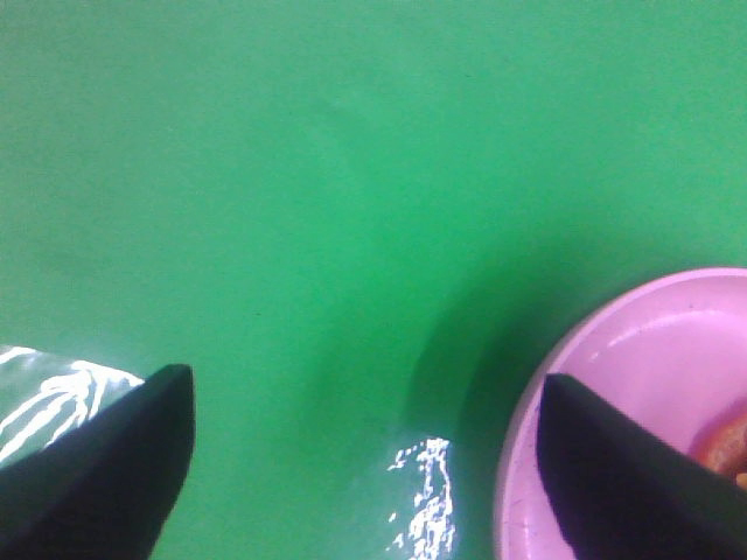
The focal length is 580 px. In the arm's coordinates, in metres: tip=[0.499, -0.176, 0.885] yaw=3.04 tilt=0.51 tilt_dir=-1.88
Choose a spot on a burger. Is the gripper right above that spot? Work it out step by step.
Burger: at (728, 449)
Spot straight below the gripper: (332, 373)
Gap right in the picture ≈ 0.172 m
Gap up in the picture ≈ -0.033 m
Picture right, in the arm's axes = (cos(yaw), sin(yaw)) = (cos(3.04), sin(3.04)) = (-0.995, 0.101)
Picture up, in the arm's axes = (-sin(yaw), cos(yaw)) = (-0.101, -0.995)
Move = gap right · picture right + gap up · picture up = 0.172 · (-0.995, 0.101) + (-0.033) · (-0.101, -0.995) = (-0.168, 0.050) m
Goal = tip + move = (0.499, -0.176) + (-0.168, 0.050) = (0.331, -0.126) m
Length of the move = √((-0.168)² + 0.050²) = 0.175 m
Lined up (within 0.02 m)? 0.175 ≥ 0.02, so no
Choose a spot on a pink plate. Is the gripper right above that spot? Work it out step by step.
Pink plate: at (620, 385)
Spot straight below the gripper: (332, 373)
Gap right in the picture ≈ 0.123 m
Gap up in the picture ≈ -0.006 m
Picture right, in the arm's axes = (cos(yaw), sin(yaw)) = (cos(3.04), sin(3.04)) = (-0.995, 0.101)
Picture up, in the arm's axes = (-sin(yaw), cos(yaw)) = (-0.101, -0.995)
Move = gap right · picture right + gap up · picture up = 0.123 · (-0.995, 0.101) + (-0.006) · (-0.101, -0.995) = (-0.122, 0.018) m
Goal = tip + move = (0.499, -0.176) + (-0.122, 0.018) = (0.377, -0.158) m
Length of the move = √((-0.122)² + 0.018²) = 0.123 m
Lined up (within 0.02 m)? 0.123 ≥ 0.02, so no
